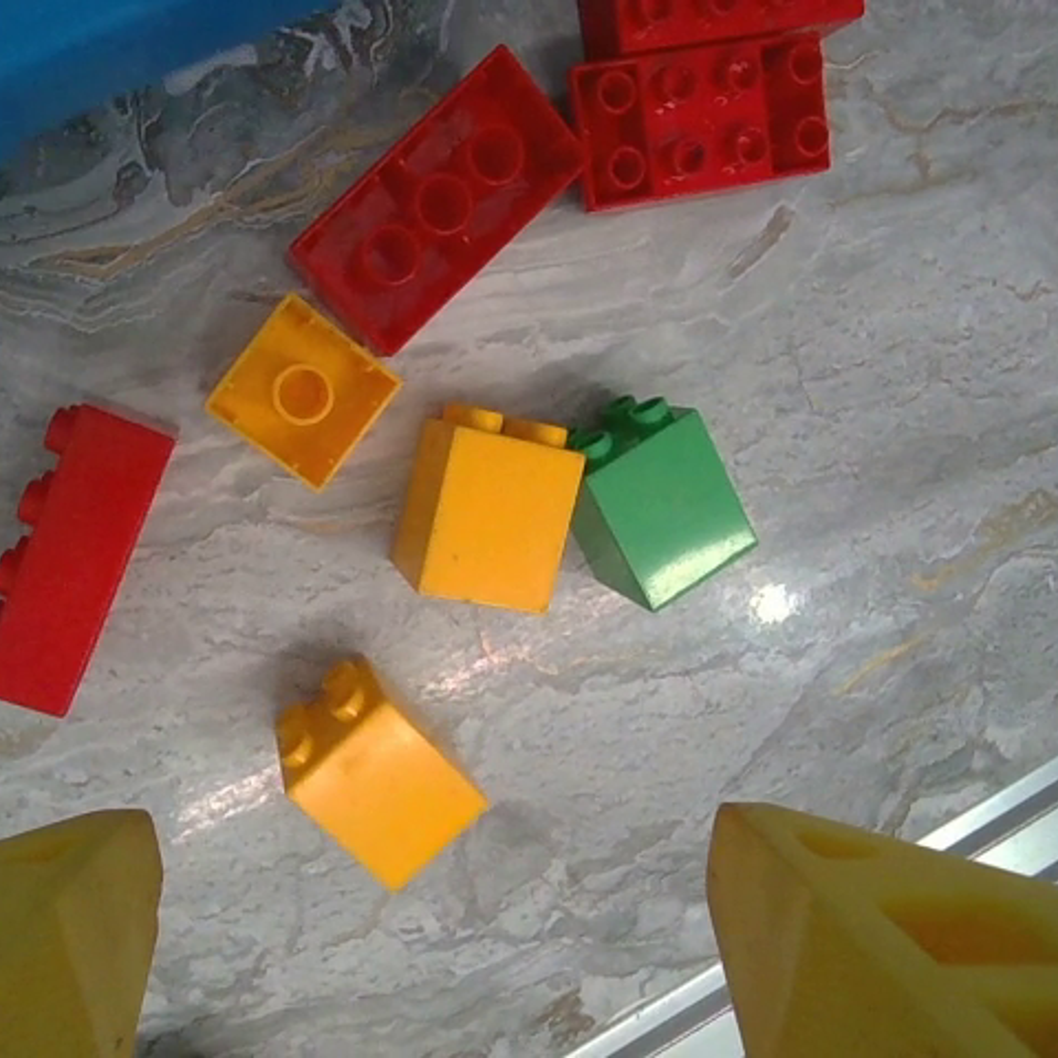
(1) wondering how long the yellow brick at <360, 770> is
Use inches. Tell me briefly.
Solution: around 1.8 inches
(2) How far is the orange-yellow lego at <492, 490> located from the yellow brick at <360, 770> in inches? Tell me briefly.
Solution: Around 2.8 inches, point to point.
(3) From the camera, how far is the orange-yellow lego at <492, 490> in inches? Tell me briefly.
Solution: 7.5 inches from the camera.
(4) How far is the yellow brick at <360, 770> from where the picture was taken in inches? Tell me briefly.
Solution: It's 7.7 inches away.
